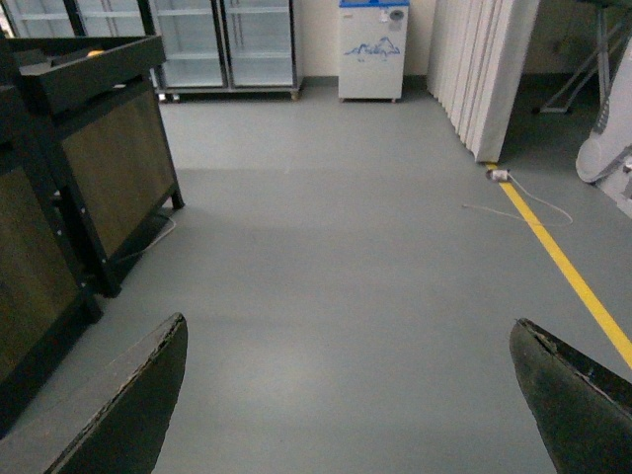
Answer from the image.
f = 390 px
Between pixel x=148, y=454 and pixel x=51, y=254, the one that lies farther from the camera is pixel x=51, y=254.
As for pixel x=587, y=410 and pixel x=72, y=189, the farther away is pixel x=72, y=189.
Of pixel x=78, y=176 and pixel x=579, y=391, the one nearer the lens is pixel x=579, y=391.
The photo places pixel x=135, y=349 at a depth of 3.3 inches.
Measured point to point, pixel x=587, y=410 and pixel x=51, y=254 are 47.7 inches apart.
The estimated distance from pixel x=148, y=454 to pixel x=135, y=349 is 0.9 inches.
